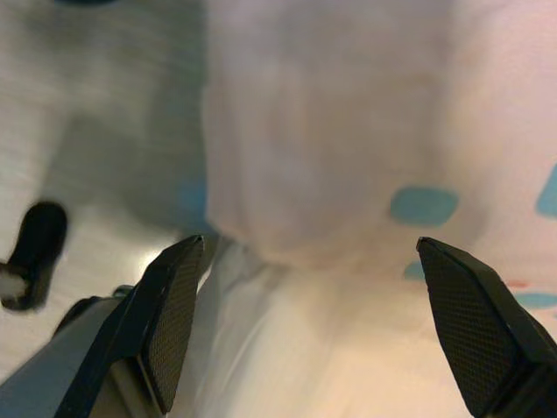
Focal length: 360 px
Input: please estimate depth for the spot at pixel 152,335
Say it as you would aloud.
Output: seventy-two millimetres
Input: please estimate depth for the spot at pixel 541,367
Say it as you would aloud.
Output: sixty-five millimetres
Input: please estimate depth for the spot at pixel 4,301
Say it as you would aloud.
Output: five hundred eighty-four millimetres
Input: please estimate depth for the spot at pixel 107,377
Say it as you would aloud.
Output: sixty-four millimetres
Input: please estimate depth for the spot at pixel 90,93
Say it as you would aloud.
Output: five hundred ninety-nine millimetres
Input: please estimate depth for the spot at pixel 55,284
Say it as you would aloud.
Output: six hundred sixteen millimetres
